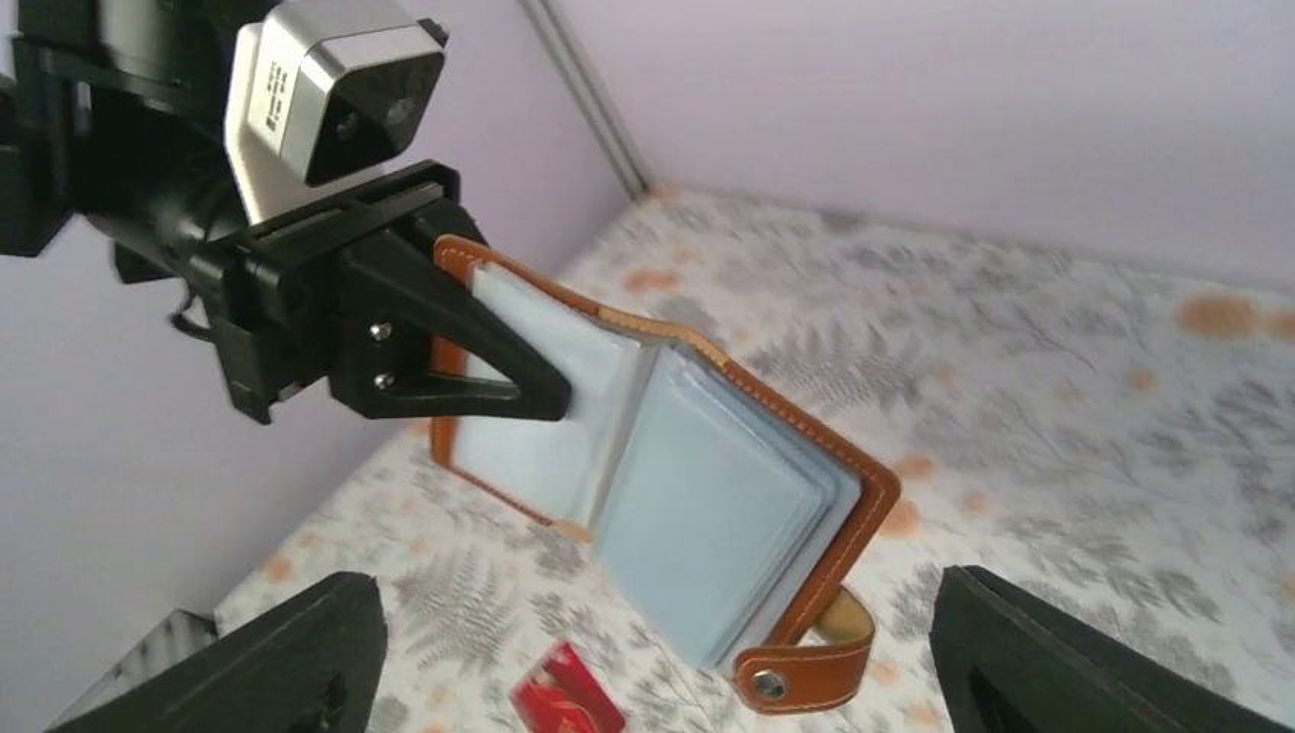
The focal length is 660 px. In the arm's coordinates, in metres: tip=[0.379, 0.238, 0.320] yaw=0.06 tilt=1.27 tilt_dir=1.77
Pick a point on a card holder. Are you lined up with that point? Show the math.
Card holder: pixel (726, 503)
Going straight down, the gripper lands: below the picture
Gap right in the picture ~ -0.013 m
Gap up in the picture ~ 0.066 m
Picture right, in the arm's axes = (cos(yaw), sin(yaw)) = (cos(0.06), sin(0.06)) = (0.998, 0.060)
Picture up, in the arm's axes = (-sin(yaw), cos(yaw)) = (-0.060, 0.998)
Move = gap right * picture right + gap up * picture up = -0.013 * (0.998, 0.060) + 0.066 * (-0.060, 0.998) = (-0.017, 0.065) m
Target = tip + move = (0.379, 0.238) + (-0.017, 0.065) = (0.362, 0.303) m
Length of the move = sqrt((-0.017)**2 + 0.065**2) = 0.067 m
Lined up (within 0.02 m)? 0.067 >= 0.02, so no
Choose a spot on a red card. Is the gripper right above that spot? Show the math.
Red card: pixel (564, 703)
Going straight down, the gripper lands: below the picture
Gap right in the picture ~ -0.217 m
Gap up in the picture ~ 0.114 m
Picture right, in the arm's axes = (cos(yaw), sin(yaw)) = (cos(0.06), sin(0.06)) = (0.998, 0.060)
Picture up, in the arm's axes = (-sin(yaw), cos(yaw)) = (-0.060, 0.998)
Move = gap right * picture right + gap up * picture up = -0.217 * (0.998, 0.060) + 0.114 * (-0.060, 0.998) = (-0.223, 0.101) m
Target = tip + move = (0.379, 0.238) + (-0.223, 0.101) = (0.156, 0.339) m
Length of the move = sqrt((-0.223)**2 + 0.101**2) = 0.245 m
Lined up (within 0.02 m)? 0.245 >= 0.02, so no
